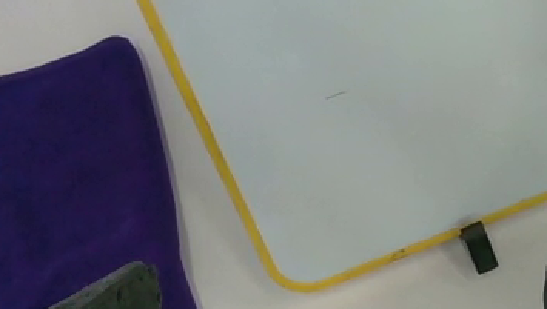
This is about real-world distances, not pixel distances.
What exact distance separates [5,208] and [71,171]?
49 millimetres

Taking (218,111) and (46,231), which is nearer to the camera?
(218,111)

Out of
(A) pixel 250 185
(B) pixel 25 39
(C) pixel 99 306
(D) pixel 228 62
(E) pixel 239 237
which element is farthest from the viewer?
(B) pixel 25 39

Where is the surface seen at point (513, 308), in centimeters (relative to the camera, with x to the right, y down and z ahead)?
(13.9, 8.9, 36.8)

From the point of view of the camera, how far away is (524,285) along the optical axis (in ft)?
1.227

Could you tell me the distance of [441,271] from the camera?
39.0 centimetres

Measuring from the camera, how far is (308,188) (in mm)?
359

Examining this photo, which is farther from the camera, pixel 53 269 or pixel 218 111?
pixel 53 269

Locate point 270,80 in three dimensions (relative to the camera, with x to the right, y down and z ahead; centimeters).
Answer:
(-0.1, -3.6, 33.5)

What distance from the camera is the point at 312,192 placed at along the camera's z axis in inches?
14.16

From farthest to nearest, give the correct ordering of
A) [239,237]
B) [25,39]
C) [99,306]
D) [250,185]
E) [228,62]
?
[25,39], [239,237], [250,185], [228,62], [99,306]

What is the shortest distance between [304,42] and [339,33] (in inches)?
0.71

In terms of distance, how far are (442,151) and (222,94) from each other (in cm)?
12.2

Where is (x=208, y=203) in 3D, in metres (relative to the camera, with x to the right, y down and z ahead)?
(-0.042, 0.033, 0.452)

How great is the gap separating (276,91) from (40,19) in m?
0.316

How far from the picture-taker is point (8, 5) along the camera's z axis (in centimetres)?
59.5

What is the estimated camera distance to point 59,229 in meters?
0.452

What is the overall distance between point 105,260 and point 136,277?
0.305 meters

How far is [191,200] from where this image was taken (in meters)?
0.456

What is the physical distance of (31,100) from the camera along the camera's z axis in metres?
0.513

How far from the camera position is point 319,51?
1.086 ft

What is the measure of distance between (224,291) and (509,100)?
0.206m

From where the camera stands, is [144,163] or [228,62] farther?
[144,163]
